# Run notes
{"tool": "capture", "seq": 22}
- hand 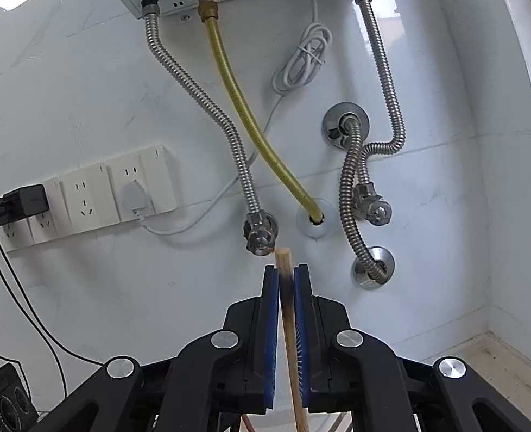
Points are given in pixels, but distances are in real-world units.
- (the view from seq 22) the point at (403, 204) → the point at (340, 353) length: 0.420 metres
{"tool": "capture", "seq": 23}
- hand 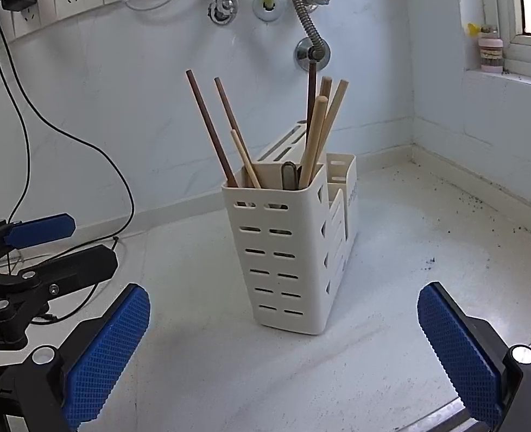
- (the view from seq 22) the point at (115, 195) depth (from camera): 0.428 metres
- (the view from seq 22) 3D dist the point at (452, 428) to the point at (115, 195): 0.455 metres
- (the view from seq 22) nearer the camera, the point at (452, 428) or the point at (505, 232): the point at (452, 428)
